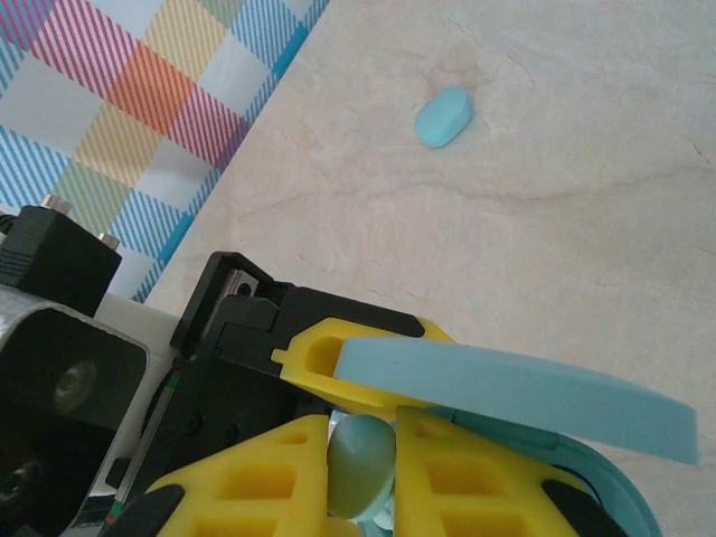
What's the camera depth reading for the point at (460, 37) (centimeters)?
46.8

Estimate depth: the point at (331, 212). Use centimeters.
49.5

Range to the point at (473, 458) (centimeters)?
7.0

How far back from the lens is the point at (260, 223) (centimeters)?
56.0

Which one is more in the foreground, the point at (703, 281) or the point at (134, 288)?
point at (703, 281)

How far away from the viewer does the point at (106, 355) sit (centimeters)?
8.9

